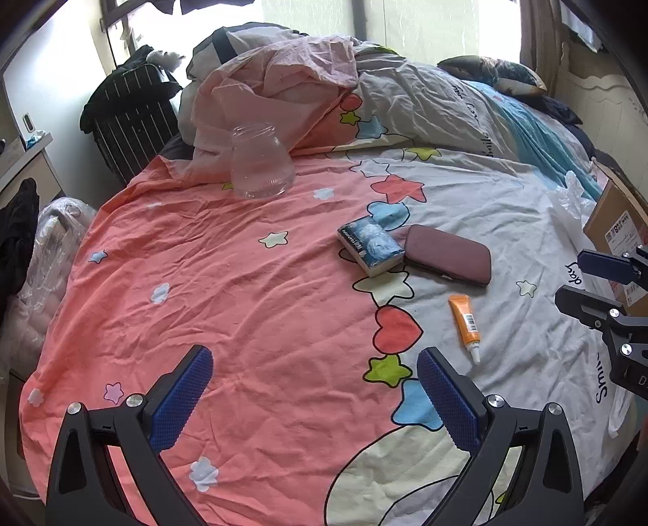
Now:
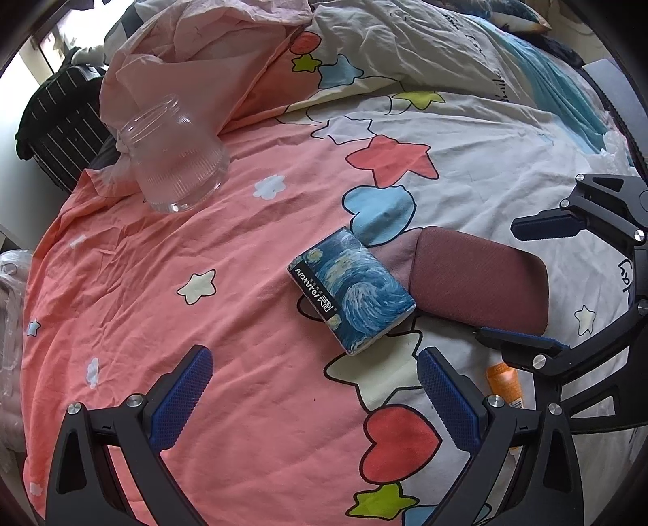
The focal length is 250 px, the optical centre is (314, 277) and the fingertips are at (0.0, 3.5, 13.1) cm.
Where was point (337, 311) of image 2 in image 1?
[364, 249]
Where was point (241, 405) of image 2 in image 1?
[299, 300]
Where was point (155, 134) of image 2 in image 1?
[253, 144]
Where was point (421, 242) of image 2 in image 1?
[411, 230]
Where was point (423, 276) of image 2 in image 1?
[410, 243]
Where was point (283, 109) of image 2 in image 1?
[330, 148]
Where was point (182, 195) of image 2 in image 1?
[261, 189]
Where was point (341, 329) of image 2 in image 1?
[365, 257]
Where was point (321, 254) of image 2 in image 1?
[356, 225]
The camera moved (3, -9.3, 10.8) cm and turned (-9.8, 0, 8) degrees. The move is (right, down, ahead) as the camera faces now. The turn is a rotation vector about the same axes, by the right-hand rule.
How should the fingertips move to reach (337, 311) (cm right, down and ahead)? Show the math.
Same point in image 1: (364, 249)
Lens distortion: small
Without the rotation = (364, 249) rotated by (9.8, 0, -8) degrees = (358, 197)
Shift in y = 197 - 311 = -114 px
Pixels from centre = 197 - 277 = -80 px
Depth = (focal length * move down - pixels from centre * move ahead) / shift = (250 * (-9.3) - (-80) * 10.8) / (-114) = (-2325 - (-864)) / (-114) = -1461 / (-114) = 12.8 cm
Right of the camera = (x - centre x) * depth / focal length = (337 - 314) * 12.8 / 250 = 1.2 cm
Down from the camera = (y - centre y) * depth / focal length = (311 - 277) * 12.8 / 250 = 1.7 cm
Offset = (right, down, depth) - fingertips = (1.2, 1.7, 12.8) - (0.0, 3.5, 13.1) = (1.2, -1.8, -0.3) cm
Is that point where the fingertips would close? maybe
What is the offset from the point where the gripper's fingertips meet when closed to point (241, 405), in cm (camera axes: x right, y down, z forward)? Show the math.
Same point in image 1: (299, 300)
Lens distortion: too large to triangulate
Depth by eye ≈ 13.1 cm
Right of the camera ≈ -4.4 cm
Down from the camera ≈ 7.7 cm
Offset = (right, down, depth) - fingertips = (-4.4, 7.7, 13.1) - (0.0, 3.5, 13.1) = (-4.4, 4.2, 0.0) cm
Is that point where the fingertips would close? no
